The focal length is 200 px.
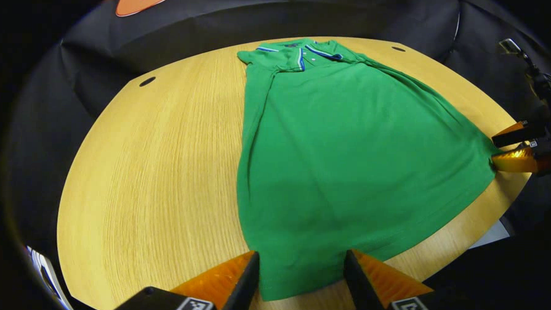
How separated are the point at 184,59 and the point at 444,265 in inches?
31.08

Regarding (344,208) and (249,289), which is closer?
(249,289)

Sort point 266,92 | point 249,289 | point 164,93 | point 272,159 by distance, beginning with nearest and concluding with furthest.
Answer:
point 249,289, point 272,159, point 266,92, point 164,93

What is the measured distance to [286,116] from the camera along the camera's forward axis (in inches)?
8.90

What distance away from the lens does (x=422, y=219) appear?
12.2cm

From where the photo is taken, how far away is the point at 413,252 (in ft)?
0.350

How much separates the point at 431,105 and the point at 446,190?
0.176 m

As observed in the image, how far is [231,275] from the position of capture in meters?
0.093

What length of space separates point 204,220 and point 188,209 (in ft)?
0.071

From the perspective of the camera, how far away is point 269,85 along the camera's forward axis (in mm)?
281

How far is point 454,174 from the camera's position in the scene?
0.144 meters

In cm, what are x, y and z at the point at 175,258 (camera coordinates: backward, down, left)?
(-12.6, 9.1, 8.7)

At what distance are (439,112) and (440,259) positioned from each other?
24.1 cm

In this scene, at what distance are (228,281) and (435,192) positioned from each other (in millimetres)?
189

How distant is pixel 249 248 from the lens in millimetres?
129

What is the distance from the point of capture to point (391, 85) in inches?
10.68

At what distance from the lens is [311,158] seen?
7.03 inches

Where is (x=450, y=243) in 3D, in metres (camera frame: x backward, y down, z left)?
(-0.102, 0.082, -0.149)

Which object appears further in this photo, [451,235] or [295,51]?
[295,51]

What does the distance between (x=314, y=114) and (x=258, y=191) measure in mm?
125

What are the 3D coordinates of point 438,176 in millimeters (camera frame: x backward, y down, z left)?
(-146, 19, -161)

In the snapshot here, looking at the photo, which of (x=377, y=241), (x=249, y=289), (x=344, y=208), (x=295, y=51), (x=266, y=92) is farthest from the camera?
(x=295, y=51)

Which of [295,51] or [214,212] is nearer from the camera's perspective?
[214,212]
